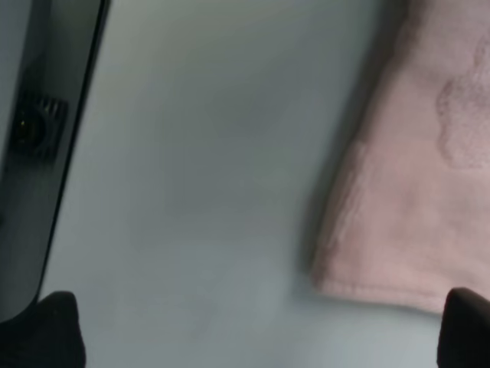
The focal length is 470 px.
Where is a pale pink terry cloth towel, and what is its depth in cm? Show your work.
Position in the image: (406, 237)
Endpoints: (401, 36), (401, 304)
Span in pixels = 304 - 36 = 268 px
True span ≈ 9.4 cm
Distance from the camera = focal length × true span / span in pixels = 470 × 9.4 / 268 = 16.5 cm
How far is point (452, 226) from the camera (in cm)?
16.1
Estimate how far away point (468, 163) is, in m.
0.157
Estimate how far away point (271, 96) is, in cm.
15.6
